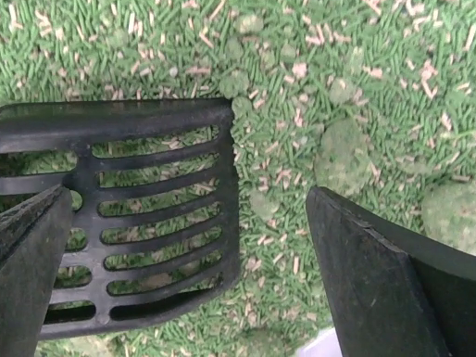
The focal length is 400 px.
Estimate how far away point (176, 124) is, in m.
0.159
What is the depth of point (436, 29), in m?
0.153
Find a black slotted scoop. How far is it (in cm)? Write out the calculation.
Position in the image: (153, 264)
Opposite edges: (101, 102), (116, 330)
Span in the image = √((116 − 101)² + (330 − 102)²) = 228 px
Actual span ≈ 9.6 cm
Depth = focal length × actual span / span in the image = 400 × 9.6 / 228 = 16.8 cm
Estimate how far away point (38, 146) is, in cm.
14.8
